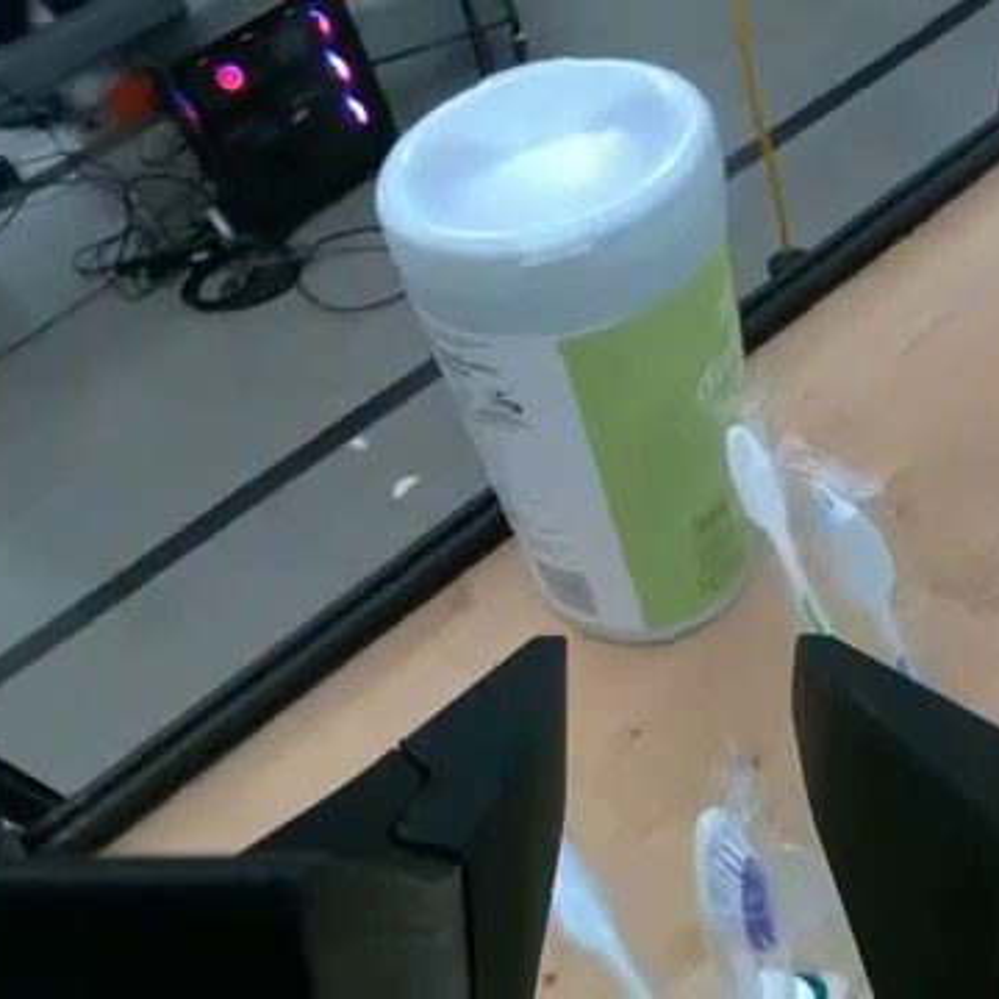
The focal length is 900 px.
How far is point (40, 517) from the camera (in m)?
1.898
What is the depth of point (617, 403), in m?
0.282
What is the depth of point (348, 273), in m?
2.204
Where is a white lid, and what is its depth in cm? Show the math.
Position in the image: (559, 167)
Endpoints: (379, 203), (717, 155)
Apparent span = √((717 - 379)² + (203 - 155)²) = 341 px
Physical span ≈ 10.0 cm
Distance from the camera = focal length · physical span / apparent span = 900 · 10.0 / 341 = 26.4 cm
